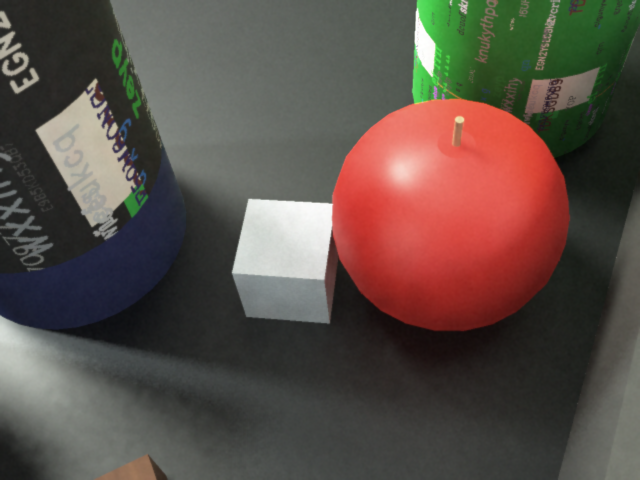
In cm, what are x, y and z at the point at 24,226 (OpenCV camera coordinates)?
(-8.9, -0.4, 21.4)

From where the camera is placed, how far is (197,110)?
0.324 m

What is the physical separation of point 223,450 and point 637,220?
158mm

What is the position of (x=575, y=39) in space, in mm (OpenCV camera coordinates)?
(84, -66, 236)

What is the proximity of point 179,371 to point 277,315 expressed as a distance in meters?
0.040

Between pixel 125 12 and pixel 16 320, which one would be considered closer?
pixel 16 320

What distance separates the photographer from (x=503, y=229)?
0.665ft

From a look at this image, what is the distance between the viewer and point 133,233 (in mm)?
247

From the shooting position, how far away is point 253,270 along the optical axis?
0.237 m

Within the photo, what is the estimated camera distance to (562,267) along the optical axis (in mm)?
265

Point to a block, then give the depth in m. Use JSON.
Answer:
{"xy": [286, 261], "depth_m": 0.239}

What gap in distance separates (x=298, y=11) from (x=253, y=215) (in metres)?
0.151

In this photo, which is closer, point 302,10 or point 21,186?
point 21,186

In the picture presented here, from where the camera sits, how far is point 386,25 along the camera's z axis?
0.348 meters

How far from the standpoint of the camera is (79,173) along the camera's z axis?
212 mm

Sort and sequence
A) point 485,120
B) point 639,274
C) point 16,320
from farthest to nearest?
1. point 16,320
2. point 485,120
3. point 639,274

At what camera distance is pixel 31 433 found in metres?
0.244

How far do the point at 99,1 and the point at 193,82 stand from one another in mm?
136
